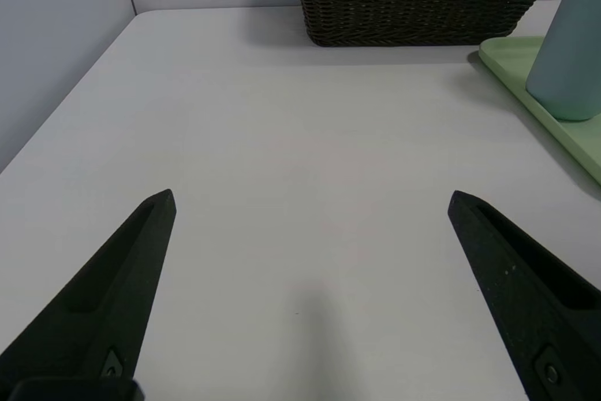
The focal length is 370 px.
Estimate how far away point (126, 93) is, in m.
0.38
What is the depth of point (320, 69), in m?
0.40
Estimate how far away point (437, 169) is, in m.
0.28
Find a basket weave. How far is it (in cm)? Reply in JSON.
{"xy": [346, 22], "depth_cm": 41.2}
